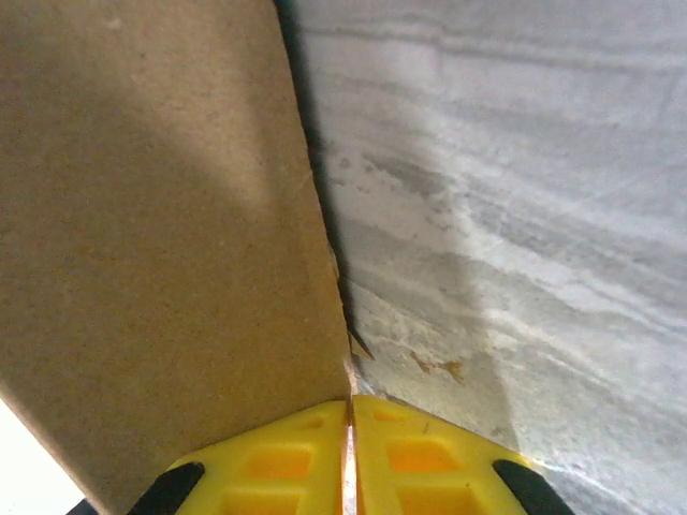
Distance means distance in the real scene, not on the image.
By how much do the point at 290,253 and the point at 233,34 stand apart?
3.2 centimetres

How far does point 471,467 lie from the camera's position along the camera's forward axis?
62mm

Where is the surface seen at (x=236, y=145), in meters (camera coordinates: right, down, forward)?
(-0.015, -0.015, 0.056)

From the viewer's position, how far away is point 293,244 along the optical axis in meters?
0.066

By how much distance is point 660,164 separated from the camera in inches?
1.32

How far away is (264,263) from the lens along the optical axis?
0.216 ft

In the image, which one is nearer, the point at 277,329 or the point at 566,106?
the point at 566,106

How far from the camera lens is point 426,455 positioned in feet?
0.236

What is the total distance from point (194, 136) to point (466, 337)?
0.047 m

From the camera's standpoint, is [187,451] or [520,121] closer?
[520,121]

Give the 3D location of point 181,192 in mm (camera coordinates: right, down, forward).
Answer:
(-22, -9, 56)

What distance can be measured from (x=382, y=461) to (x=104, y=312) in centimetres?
4.6

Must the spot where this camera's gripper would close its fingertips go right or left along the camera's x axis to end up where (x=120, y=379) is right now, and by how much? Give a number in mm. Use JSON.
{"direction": "left", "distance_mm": 33}

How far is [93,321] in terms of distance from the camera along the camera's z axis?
0.181 ft

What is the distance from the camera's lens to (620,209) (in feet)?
0.117

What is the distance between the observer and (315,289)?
7.2 cm

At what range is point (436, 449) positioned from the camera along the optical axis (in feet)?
0.233

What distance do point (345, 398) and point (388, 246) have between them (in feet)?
0.132

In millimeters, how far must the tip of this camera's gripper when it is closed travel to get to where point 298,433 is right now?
23

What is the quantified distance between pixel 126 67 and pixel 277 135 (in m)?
0.020

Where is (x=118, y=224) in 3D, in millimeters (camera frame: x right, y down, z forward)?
(-29, -4, 53)

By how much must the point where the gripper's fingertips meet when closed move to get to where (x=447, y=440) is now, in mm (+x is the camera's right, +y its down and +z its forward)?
(16, -5, -23)

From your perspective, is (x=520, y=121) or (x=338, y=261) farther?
(x=338, y=261)

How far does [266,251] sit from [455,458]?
44mm
